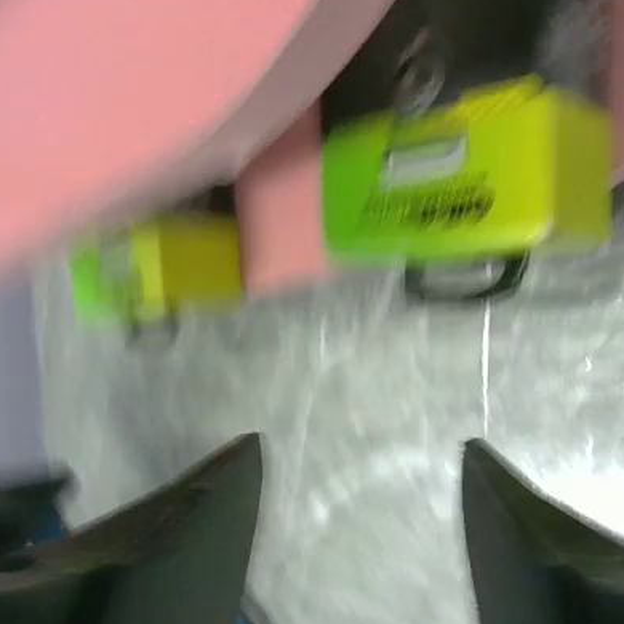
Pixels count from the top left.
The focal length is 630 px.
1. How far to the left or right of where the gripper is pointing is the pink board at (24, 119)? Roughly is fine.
9 cm left.
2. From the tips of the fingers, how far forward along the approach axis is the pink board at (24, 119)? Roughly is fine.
Roughly 8 cm ahead of the tips.
